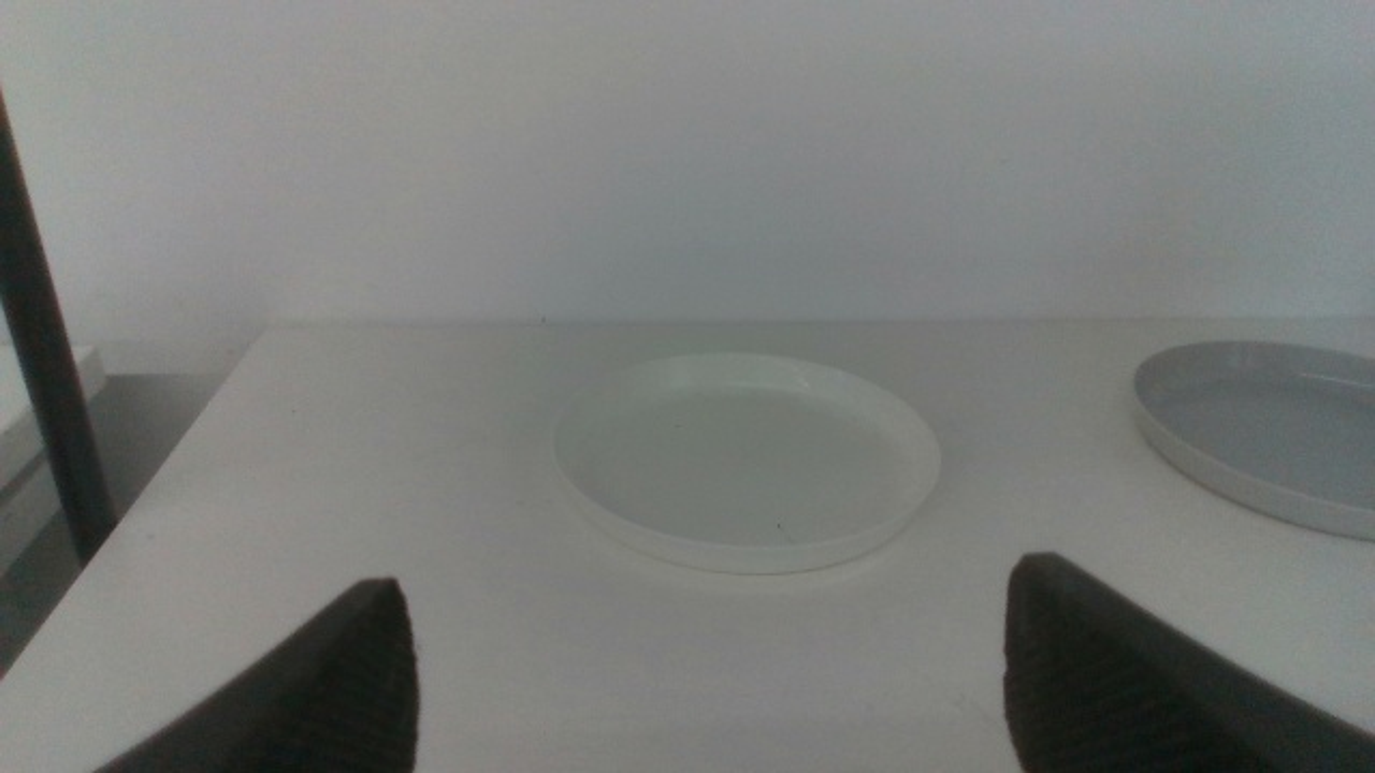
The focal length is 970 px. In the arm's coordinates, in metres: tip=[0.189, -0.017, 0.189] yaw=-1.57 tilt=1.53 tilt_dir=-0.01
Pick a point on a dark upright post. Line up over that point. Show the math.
Dark upright post: at (46, 342)
Where the gripper would land: below the picture
Offset right in the picture ~ -0.258 m
Offset up in the picture ~ 0.276 m
Picture right, in the arm's axes = (cos(yaw), sin(yaw)) = (cos(-1.57), sin(-1.57)) = (0.001, -1.000)
Picture up, in the arm's axes = (-sin(yaw), cos(yaw)) = (1.000, 0.001)
Move = offset right * picture right + offset up * picture up = -0.258 * (0.001, -1.000) + 0.276 * (1.000, 0.001) = (0.276, 0.258) m
Goal = tip + move = (0.189, -0.017) + (0.276, 0.258) = (0.465, 0.241) m
Distance to move = sqrt(0.276**2 + 0.258**2) = 0.378 m
Already lined up (within 0.02 m)? 0.378 >= 0.02, so no
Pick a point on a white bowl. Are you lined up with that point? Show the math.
White bowl: at (748, 456)
Where the gripper would land: below the picture
Offset right in the picture ~ 0.037 m
Offset up in the picture ~ 0.332 m
Picture right, in the arm's axes = (cos(yaw), sin(yaw)) = (cos(-1.57), sin(-1.57)) = (0.001, -1.000)
Picture up, in the arm's axes = (-sin(yaw), cos(yaw)) = (1.000, 0.001)
Move = offset right * picture right + offset up * picture up = 0.037 * (0.001, -1.000) + 0.332 * (1.000, 0.001) = (0.332, -0.037) m
Goal = tip + move = (0.189, -0.017) + (0.332, -0.037) = (0.521, -0.054) m
Distance to move = sqrt(0.332**2 + (-0.037)**2) = 0.334 m
Lined up (within 0.02 m)? 0.334 >= 0.02, so no
